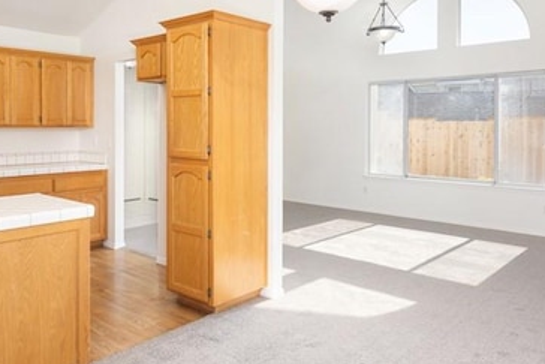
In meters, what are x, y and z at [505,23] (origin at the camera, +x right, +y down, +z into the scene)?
(2.94, -2.04, 6.30)

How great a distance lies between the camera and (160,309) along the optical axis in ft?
11.5

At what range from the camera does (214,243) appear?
3.34 meters

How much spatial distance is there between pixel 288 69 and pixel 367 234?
3715 millimetres

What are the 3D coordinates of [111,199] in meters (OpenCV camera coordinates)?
(-1.80, 0.20, 5.12)

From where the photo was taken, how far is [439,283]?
4.29m

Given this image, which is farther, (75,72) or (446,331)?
(75,72)

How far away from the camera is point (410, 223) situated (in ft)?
22.5

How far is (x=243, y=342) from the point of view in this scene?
9.83 ft

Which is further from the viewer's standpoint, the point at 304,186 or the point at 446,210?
the point at 304,186

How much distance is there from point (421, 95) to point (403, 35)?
944 millimetres

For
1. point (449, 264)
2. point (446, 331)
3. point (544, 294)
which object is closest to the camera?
point (446, 331)

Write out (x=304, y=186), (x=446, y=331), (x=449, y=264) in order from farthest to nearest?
1. (x=304, y=186)
2. (x=449, y=264)
3. (x=446, y=331)

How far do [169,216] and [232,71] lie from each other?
1.22 m

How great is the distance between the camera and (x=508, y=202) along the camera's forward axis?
21.3 ft

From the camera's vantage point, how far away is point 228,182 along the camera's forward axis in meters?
3.42

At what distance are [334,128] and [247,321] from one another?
526cm

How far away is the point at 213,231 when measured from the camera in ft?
10.9

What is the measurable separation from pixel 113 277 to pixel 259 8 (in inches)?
104

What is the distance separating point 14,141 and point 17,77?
31.4 inches

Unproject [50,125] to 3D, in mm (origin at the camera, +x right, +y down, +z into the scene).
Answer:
(-2451, -626, 4924)

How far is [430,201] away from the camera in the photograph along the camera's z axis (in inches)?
282

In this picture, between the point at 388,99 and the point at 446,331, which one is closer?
the point at 446,331
